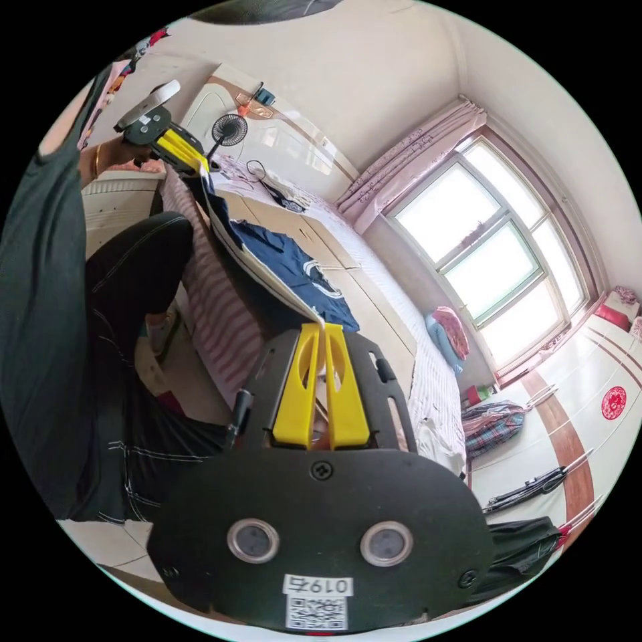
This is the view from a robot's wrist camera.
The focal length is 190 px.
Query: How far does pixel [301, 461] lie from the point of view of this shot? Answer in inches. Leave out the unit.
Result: 1.8
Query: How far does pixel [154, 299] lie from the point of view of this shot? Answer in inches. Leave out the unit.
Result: 18.3
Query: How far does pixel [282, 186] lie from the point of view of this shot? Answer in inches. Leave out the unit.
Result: 42.0
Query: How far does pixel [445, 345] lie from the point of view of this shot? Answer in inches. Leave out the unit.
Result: 70.6
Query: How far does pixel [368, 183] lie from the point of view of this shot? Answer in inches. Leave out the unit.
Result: 80.7
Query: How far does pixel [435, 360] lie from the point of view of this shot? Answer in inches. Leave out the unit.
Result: 56.4
